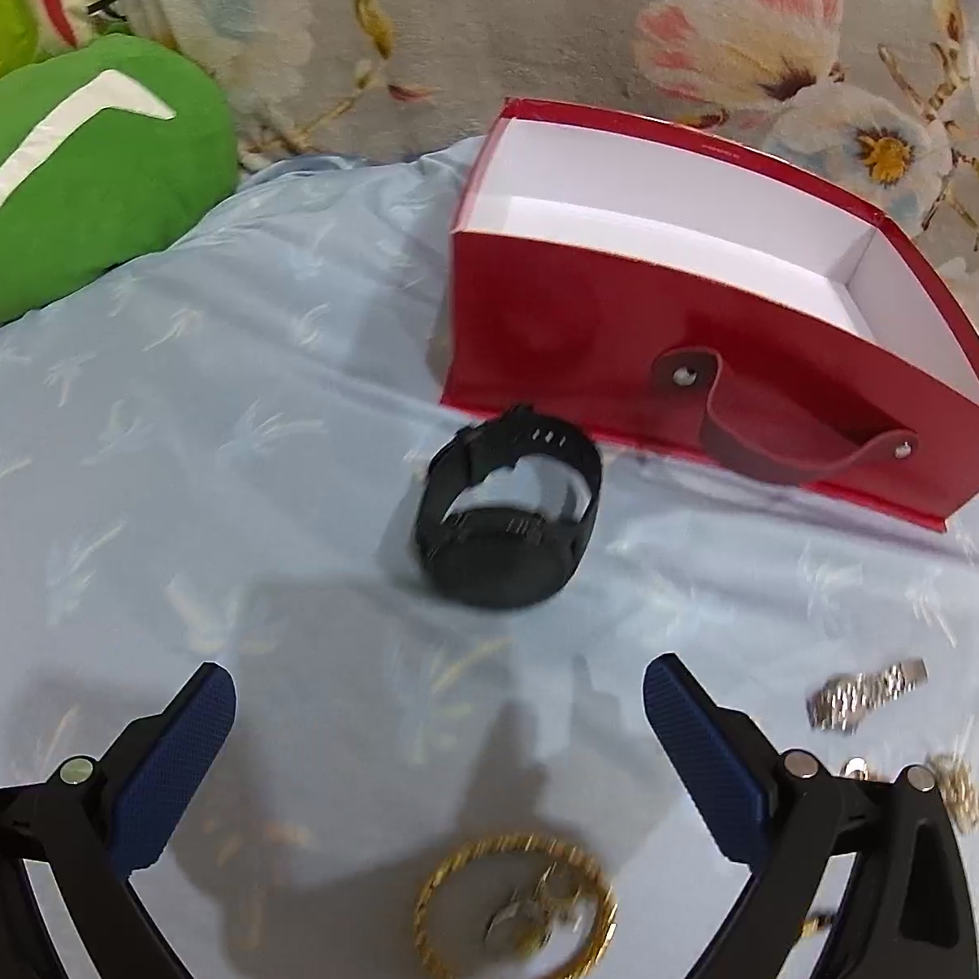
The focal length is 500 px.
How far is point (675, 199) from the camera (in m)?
0.300
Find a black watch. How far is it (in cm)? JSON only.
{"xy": [486, 557], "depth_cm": 14.9}
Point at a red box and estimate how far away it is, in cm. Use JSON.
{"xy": [667, 286], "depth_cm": 14.5}
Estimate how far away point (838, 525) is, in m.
0.186
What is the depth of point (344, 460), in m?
0.206
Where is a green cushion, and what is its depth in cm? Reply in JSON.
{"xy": [125, 179], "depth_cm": 30.2}
